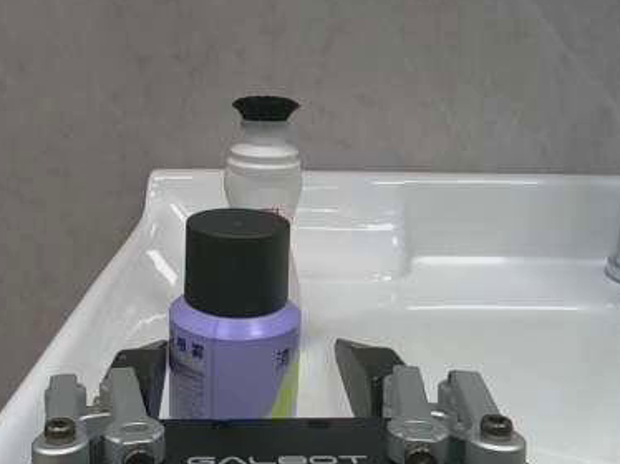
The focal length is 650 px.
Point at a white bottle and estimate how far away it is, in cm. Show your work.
Position in the image: (261, 178)
Opposite edges: (227, 159), (299, 159)
Apparent size = 299 - 227 = 72 px
Physical size: about 3.8 cm
Depth = focal length * physical size / apparent size = 650 * 3.8 / 72 = 34.3 cm
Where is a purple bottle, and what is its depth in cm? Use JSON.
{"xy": [236, 320], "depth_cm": 19.4}
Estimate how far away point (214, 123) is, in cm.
56.7
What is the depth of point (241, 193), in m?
0.351
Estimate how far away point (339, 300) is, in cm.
48.3
